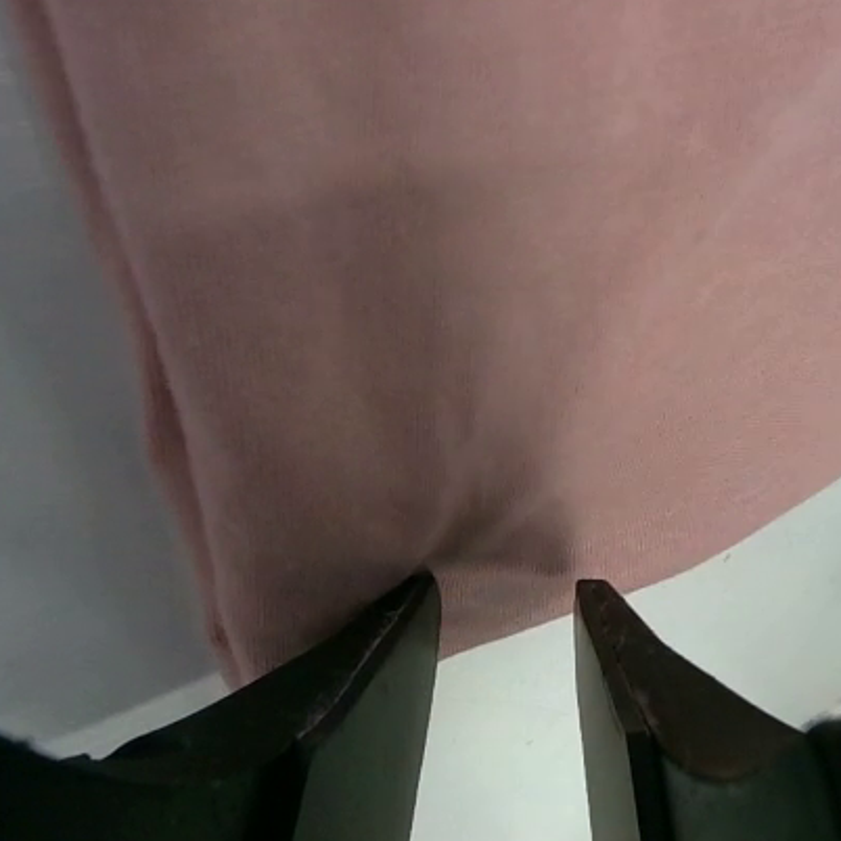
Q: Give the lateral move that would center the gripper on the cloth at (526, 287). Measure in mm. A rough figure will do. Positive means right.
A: +4
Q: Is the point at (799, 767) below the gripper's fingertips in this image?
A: yes
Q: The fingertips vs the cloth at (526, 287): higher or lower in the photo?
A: lower
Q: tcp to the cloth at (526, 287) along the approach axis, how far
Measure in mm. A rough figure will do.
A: 19
